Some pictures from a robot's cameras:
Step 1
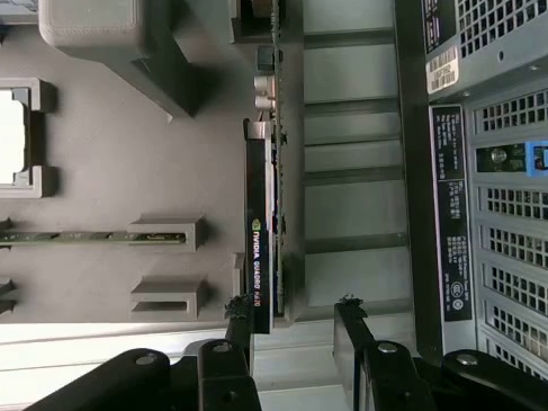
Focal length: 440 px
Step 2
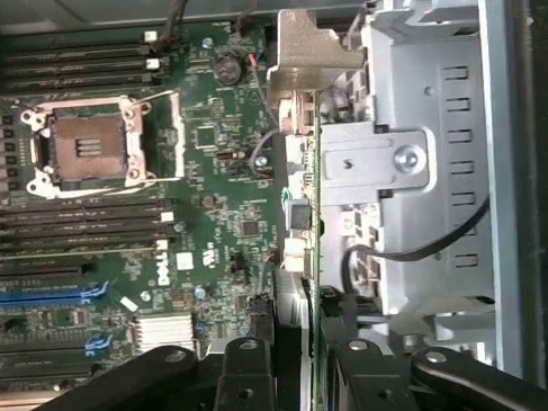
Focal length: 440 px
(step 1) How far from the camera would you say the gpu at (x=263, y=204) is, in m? Roughly 0.179 meters.
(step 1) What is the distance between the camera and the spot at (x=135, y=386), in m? Roughly 0.091 meters.
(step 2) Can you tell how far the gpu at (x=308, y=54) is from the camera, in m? Roughly 0.123 meters.
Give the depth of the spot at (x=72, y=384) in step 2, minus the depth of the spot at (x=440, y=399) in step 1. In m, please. 0.259 meters.
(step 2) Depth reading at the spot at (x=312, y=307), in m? Roughly 0.139 meters.
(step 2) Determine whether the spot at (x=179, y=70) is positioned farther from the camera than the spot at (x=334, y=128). Yes.
